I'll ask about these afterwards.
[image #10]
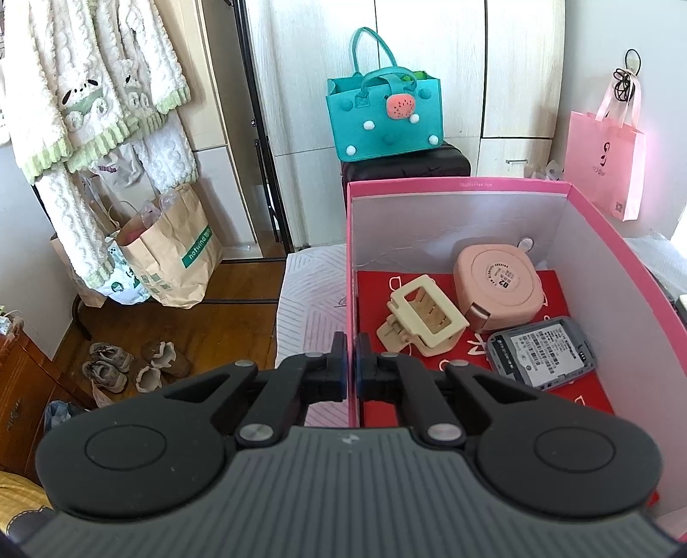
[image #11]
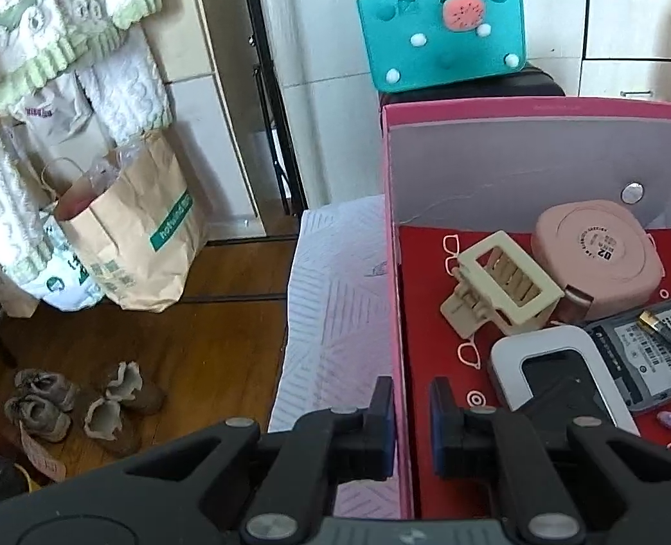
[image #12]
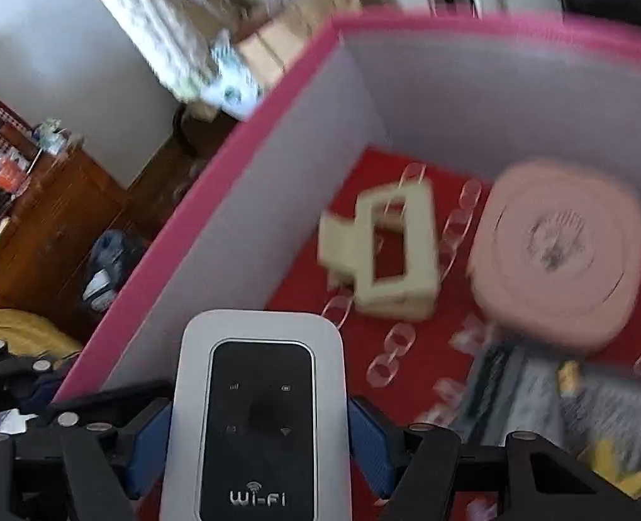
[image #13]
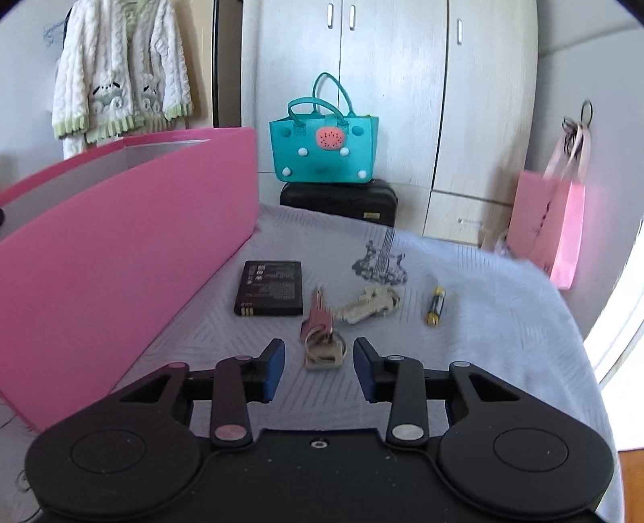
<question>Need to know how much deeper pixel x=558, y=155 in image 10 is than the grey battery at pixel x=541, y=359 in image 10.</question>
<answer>774 millimeters</answer>
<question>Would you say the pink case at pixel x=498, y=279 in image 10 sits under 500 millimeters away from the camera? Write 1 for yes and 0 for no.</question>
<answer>1</answer>
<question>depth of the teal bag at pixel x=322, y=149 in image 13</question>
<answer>801 millimeters</answer>
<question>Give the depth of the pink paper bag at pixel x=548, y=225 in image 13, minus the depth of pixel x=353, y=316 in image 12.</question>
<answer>368 millimeters</answer>
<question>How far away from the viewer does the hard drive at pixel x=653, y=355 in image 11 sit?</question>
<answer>212 millimeters</answer>
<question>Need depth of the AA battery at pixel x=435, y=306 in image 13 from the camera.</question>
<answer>214 millimeters</answer>
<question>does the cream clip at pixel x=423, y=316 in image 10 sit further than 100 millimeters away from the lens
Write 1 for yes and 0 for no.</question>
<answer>1</answer>
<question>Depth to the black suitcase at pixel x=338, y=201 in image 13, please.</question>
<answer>839 millimeters</answer>
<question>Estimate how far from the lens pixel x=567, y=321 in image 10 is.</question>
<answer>229 millimeters</answer>
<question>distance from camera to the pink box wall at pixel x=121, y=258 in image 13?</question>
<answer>132 millimeters</answer>
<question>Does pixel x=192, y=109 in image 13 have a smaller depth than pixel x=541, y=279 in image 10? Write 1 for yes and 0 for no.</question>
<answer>0</answer>
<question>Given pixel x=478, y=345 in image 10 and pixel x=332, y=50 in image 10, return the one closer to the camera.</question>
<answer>Pixel x=478, y=345 in image 10</answer>
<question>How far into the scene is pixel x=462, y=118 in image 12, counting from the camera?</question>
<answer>222 millimeters</answer>
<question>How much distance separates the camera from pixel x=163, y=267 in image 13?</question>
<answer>169 millimeters</answer>
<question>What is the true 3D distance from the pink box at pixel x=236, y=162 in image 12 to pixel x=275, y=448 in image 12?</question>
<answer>114 millimeters</answer>
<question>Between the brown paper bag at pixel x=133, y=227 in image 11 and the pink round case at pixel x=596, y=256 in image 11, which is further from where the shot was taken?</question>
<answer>The brown paper bag</answer>
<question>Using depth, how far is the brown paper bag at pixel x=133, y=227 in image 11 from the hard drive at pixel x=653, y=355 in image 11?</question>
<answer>949 millimeters</answer>
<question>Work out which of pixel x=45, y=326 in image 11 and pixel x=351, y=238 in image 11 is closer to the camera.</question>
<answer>Pixel x=351, y=238 in image 11</answer>
